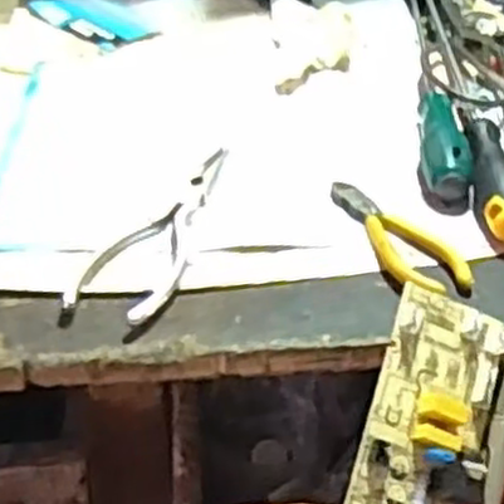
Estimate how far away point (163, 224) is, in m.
0.485
